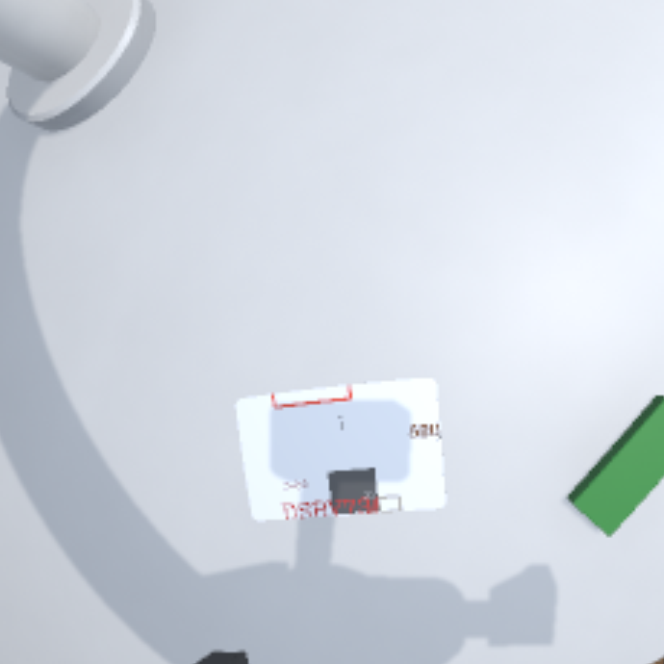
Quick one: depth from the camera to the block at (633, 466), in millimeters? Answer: 176 millimeters or so.
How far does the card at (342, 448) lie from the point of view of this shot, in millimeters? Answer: 215 millimeters from the camera.
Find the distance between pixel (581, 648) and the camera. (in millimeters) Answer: That's 184 millimeters.
